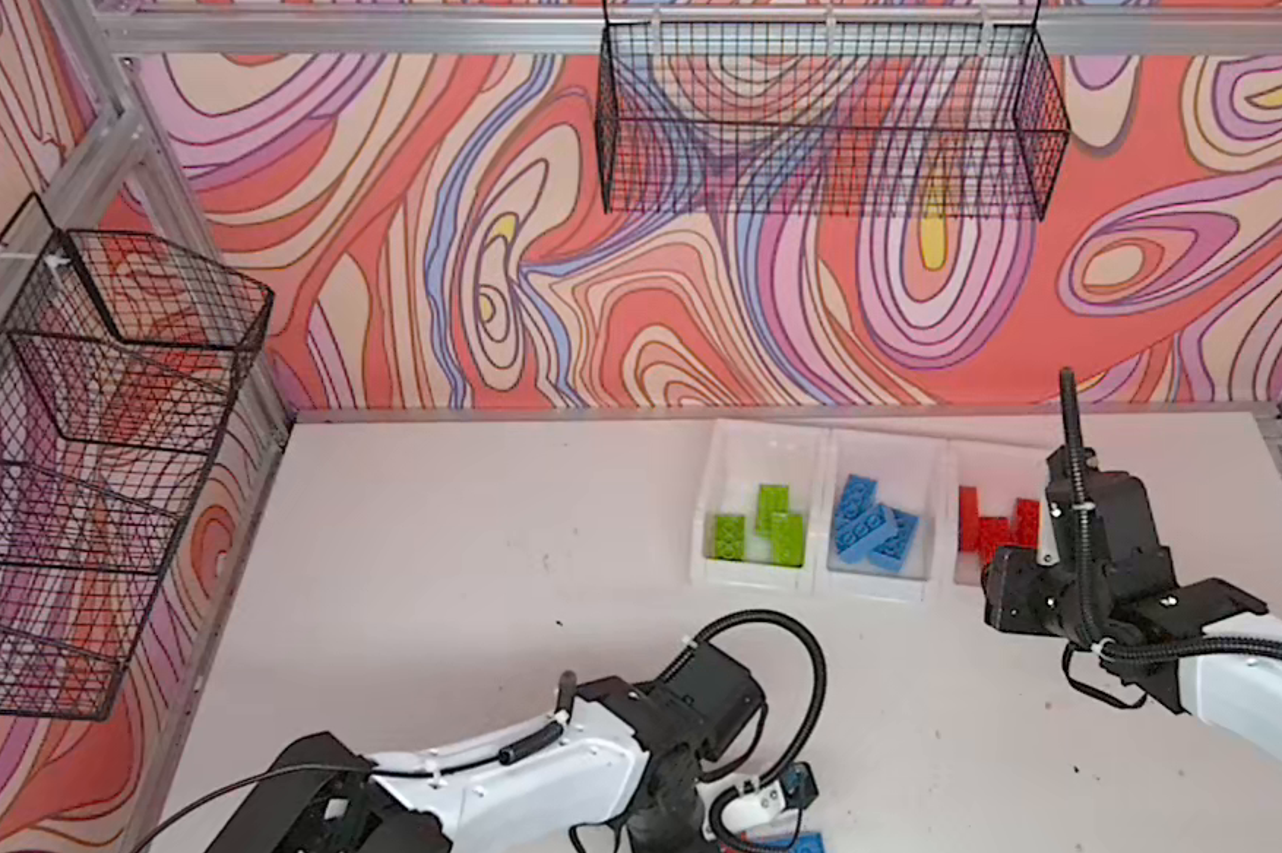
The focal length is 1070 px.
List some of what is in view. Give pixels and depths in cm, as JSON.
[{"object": "green lego", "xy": [787, 533], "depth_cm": 111.2}, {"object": "green lego", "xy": [778, 522], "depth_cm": 111.8}]
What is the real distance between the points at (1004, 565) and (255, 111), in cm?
79.4
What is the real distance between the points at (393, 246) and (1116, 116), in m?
0.73
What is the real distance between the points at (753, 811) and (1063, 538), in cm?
31.2
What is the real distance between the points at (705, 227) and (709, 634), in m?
0.51
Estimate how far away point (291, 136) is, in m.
1.02
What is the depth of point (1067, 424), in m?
0.70
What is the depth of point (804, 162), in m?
1.05
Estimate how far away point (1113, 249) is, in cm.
113.5
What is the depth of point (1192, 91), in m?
1.01
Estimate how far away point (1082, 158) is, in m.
1.05
